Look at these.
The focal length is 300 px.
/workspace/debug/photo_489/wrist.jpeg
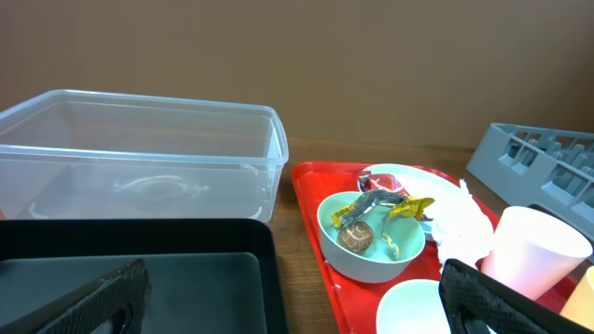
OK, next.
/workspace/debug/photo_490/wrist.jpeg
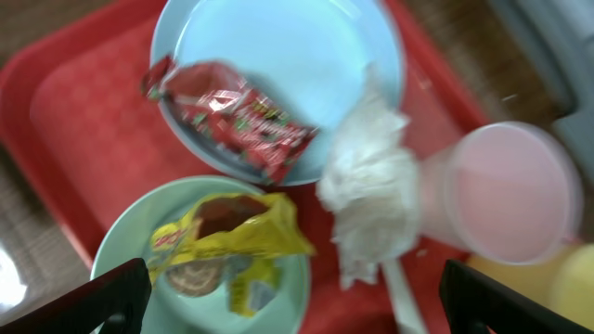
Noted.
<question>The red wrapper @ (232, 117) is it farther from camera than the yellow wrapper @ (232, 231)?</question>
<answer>Yes</answer>
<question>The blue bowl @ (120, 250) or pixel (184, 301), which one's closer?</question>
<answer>The blue bowl @ (120, 250)</answer>
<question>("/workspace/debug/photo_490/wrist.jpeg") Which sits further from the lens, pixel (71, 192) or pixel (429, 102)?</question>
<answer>Pixel (429, 102)</answer>
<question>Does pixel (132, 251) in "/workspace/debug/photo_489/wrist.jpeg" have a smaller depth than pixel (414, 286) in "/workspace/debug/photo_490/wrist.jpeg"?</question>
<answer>No</answer>
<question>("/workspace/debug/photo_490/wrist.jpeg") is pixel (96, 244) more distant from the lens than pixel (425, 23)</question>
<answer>No</answer>
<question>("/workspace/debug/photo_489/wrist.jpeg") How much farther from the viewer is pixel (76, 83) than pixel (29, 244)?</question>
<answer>24.6 centimeters</answer>
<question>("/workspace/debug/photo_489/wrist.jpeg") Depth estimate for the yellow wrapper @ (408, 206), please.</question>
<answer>33.0 centimeters</answer>
